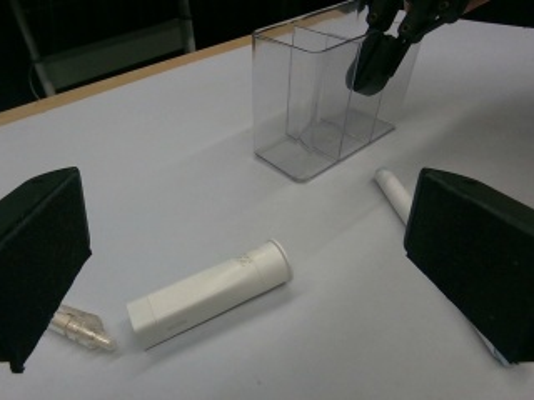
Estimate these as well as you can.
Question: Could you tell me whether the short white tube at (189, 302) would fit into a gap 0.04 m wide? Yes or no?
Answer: Yes

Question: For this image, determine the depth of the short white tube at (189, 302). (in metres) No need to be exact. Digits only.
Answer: 0.19

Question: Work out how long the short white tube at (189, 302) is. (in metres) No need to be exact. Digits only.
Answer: 0.09

